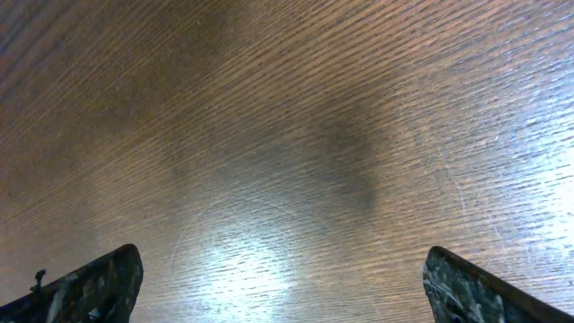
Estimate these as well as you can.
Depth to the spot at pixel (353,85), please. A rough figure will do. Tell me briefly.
The depth is 11 cm.
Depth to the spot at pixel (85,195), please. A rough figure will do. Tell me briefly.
The depth is 20 cm.
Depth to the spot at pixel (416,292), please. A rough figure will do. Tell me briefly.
The depth is 13 cm.
